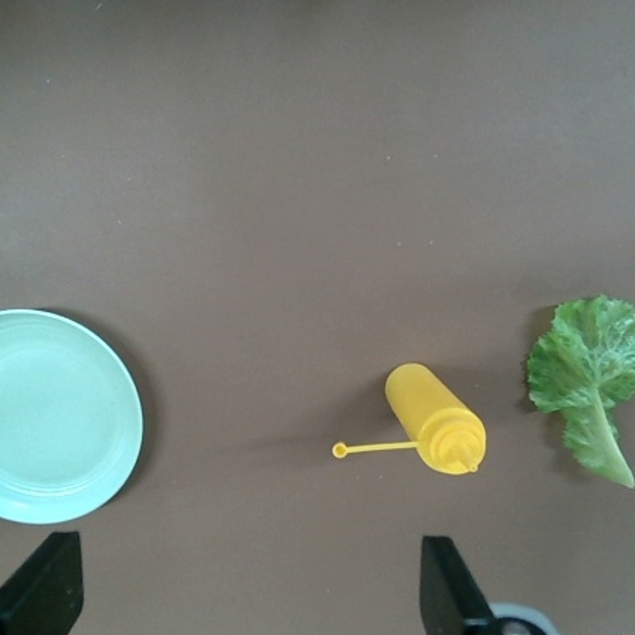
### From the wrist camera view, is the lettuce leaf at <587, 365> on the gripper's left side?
No.

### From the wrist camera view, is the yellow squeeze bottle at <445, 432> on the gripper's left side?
No.

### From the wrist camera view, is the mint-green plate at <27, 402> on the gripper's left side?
Yes.

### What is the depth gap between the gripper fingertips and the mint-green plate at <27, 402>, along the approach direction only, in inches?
14.3 inches.

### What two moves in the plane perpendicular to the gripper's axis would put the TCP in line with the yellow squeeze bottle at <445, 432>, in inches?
Right 4.5 inches, down 1.1 inches.

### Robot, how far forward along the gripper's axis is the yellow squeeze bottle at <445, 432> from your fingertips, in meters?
0.220 meters.

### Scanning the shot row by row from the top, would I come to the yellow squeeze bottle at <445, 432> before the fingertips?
Yes.

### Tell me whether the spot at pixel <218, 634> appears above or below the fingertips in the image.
Below.

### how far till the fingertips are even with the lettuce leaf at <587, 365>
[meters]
0.343 meters.

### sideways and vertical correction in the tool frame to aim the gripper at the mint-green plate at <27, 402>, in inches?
Left 9.1 inches, down 1.6 inches.

